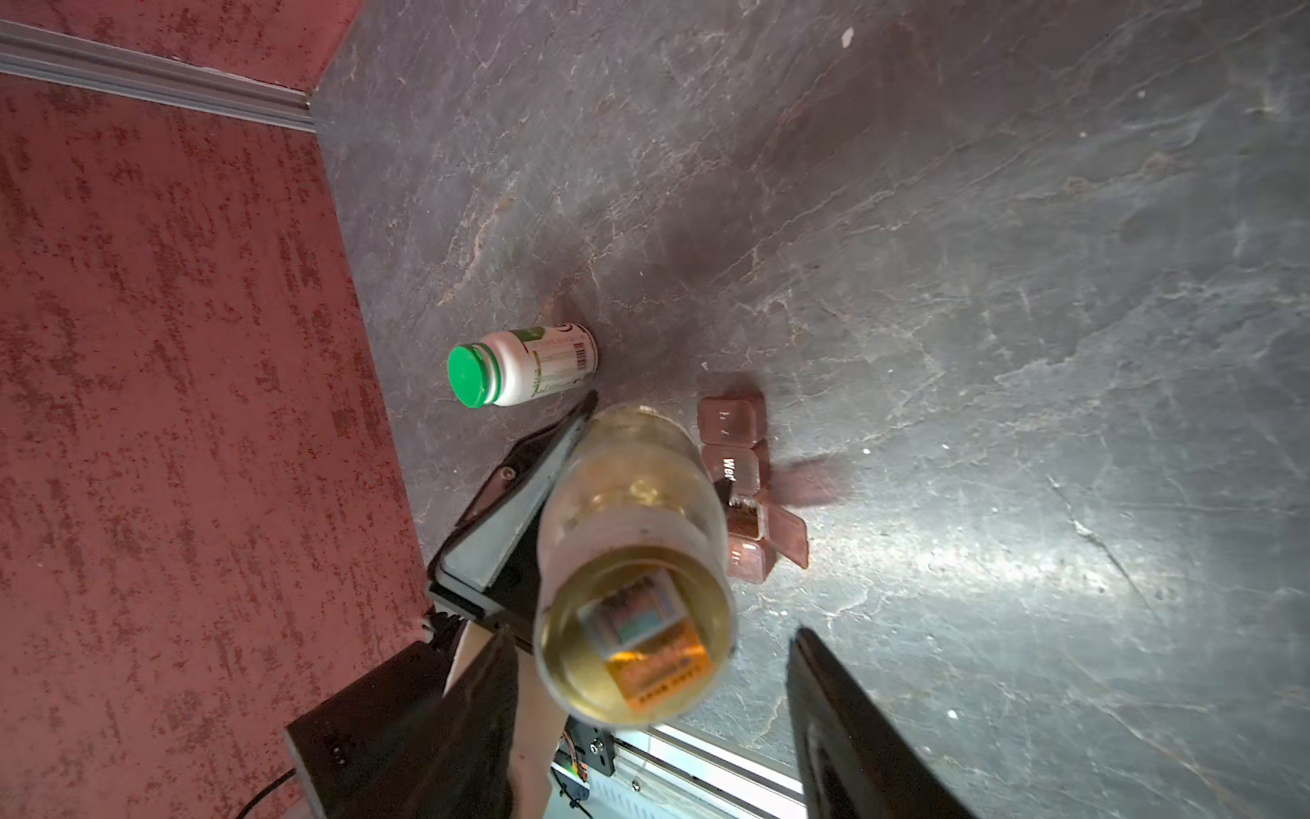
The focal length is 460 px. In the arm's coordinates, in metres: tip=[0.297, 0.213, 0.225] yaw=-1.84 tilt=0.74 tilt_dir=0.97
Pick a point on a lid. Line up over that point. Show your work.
Lid: pixel (466, 368)
Going straight down, the gripper lands at: (642, 661)
Gap right in the image ≈ -0.234 m
Gap up in the image ≈ 0.015 m
Image right, in the arm's axes = (cos(yaw), sin(yaw)) = (cos(-1.84), sin(-1.84)) = (-0.266, -0.964)
Image up, in the arm's axes = (-sin(yaw), cos(yaw)) = (0.964, -0.266)
Move = gap right × image right + gap up × image up = -0.234 × (-0.266, -0.964) + 0.015 × (0.964, -0.266) = (0.077, 0.222) m
Goal = tip + move = (0.297, 0.213) + (0.077, 0.222) = (0.374, 0.435) m
Length of the move = √(0.077² + 0.222²) = 0.235 m
Lined up to begin with (within 0.02 m)? 0.235 ≥ 0.02, so no
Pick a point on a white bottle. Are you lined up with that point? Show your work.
White bottle: pixel (520, 365)
Going straight down, the gripper lands at: (642, 661)
Gap right in the image ≈ -0.216 m
Gap up in the image ≈ 0.014 m
Image right, in the arm's axes = (cos(yaw), sin(yaw)) = (cos(-1.84), sin(-1.84)) = (-0.266, -0.964)
Image up, in the arm's axes = (-sin(yaw), cos(yaw)) = (0.964, -0.266)
Move = gap right × image right + gap up × image up = -0.216 × (-0.266, -0.964) + 0.014 × (0.964, -0.266) = (0.071, 0.204) m
Goal = tip + move = (0.297, 0.213) + (0.071, 0.204) = (0.368, 0.417) m
Length of the move = √(0.071² + 0.204²) = 0.216 m
Lined up (within 0.02 m)? 0.216 ≥ 0.02, so no
